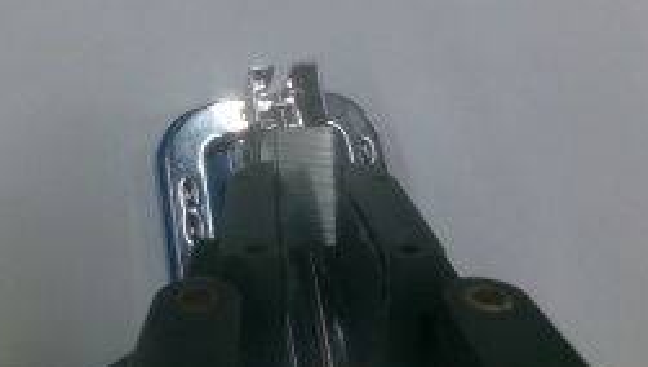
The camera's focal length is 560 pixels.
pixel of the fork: Fork not visible.
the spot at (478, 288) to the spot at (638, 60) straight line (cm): 14.6
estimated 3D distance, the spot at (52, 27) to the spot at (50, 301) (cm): 7.6
